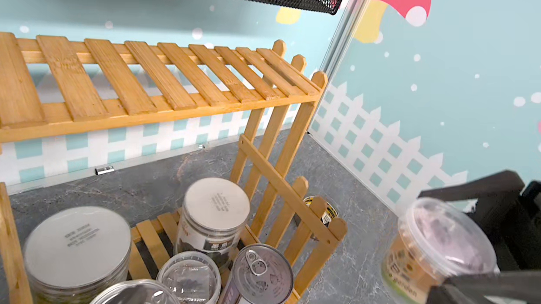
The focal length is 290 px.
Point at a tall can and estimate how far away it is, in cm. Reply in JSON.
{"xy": [215, 201], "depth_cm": 37.1}
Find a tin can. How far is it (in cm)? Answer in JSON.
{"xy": [259, 286], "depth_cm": 32.6}
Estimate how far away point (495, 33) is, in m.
0.575
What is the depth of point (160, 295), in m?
0.247
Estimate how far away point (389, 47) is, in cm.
72.6
